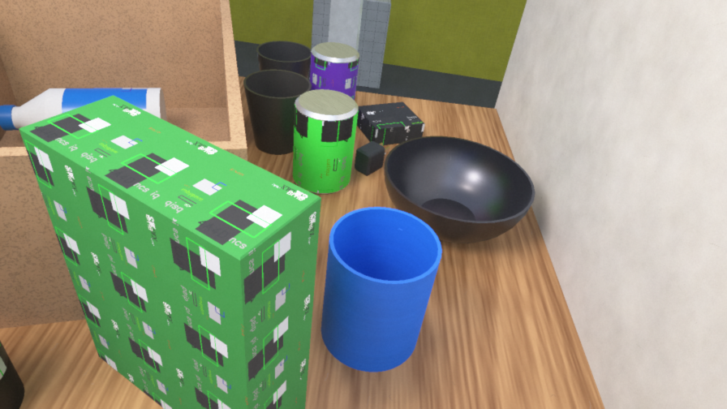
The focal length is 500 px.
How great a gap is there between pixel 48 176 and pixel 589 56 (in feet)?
1.680

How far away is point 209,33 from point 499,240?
47.7cm

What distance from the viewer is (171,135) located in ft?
0.953

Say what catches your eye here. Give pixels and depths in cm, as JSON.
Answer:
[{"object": "mug", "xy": [373, 307], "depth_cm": 37.6}, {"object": "box", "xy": [389, 122], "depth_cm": 72.4}, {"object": "can", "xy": [324, 140], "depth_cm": 56.7}, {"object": "cup", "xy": [273, 110], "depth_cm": 62.5}]

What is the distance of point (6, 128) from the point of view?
59.4cm

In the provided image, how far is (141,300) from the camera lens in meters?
0.301

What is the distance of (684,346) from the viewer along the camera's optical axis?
1.108ft

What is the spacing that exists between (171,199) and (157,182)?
1.6 cm

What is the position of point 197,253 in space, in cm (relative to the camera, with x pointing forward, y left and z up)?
(23.6, 7.9, -2.3)

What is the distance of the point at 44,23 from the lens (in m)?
0.631

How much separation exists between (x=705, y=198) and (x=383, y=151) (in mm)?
388

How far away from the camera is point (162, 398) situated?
37.0 centimetres

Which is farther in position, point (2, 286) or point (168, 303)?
point (2, 286)

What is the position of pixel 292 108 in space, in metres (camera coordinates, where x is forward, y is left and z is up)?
(0.631, 0.090, 0.122)

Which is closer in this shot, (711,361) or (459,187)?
(711,361)

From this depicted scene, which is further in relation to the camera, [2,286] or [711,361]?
[2,286]

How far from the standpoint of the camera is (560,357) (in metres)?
0.462

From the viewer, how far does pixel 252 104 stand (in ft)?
2.071
